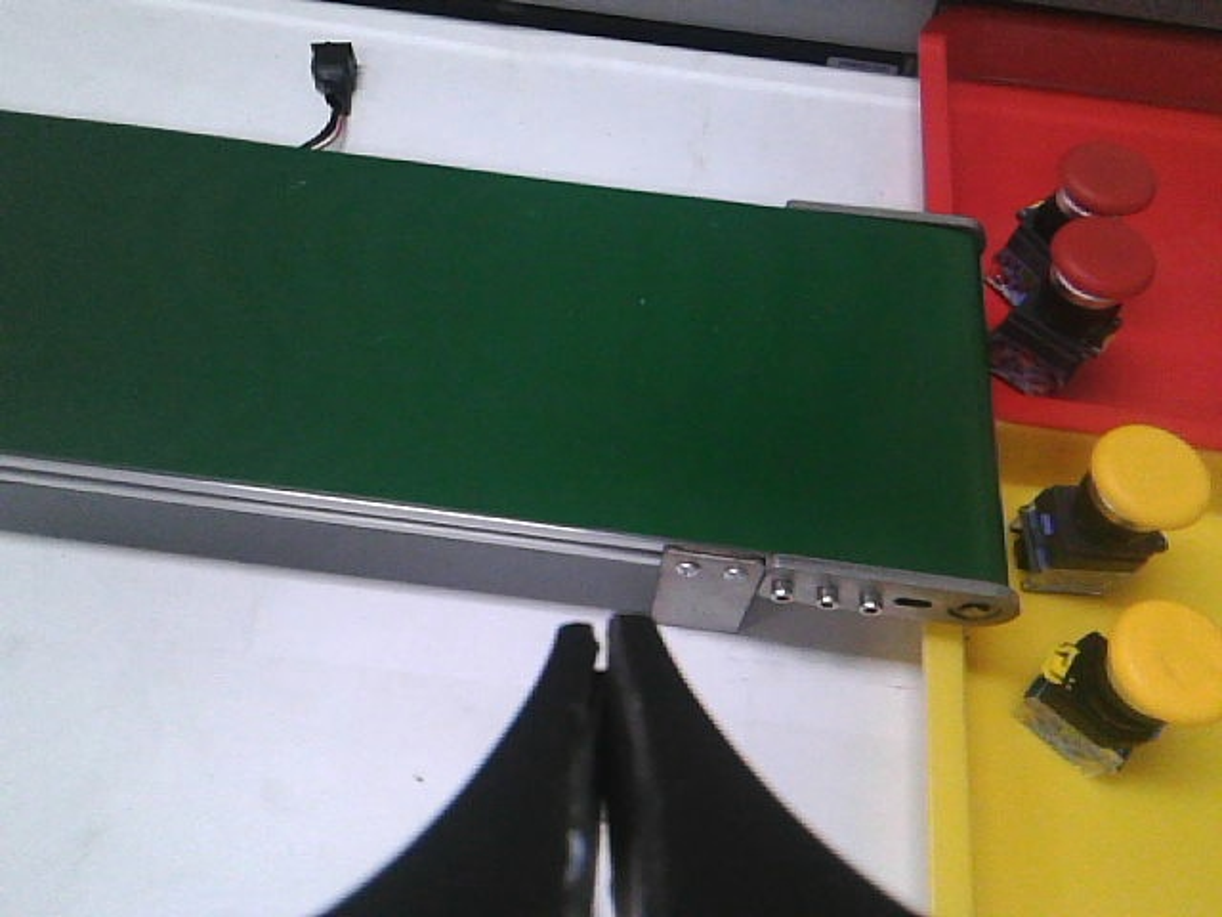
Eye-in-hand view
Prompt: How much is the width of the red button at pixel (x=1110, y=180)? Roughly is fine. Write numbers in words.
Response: Thirty-seven millimetres

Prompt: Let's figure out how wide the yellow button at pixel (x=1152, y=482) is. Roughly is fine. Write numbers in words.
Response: Thirty-seven millimetres

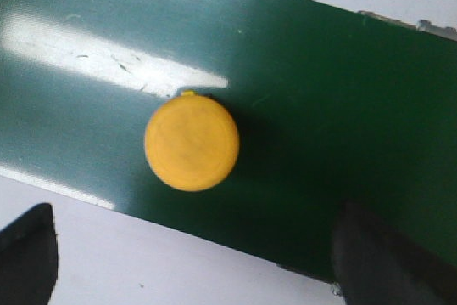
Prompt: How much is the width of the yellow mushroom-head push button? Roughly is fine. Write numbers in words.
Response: Forty millimetres

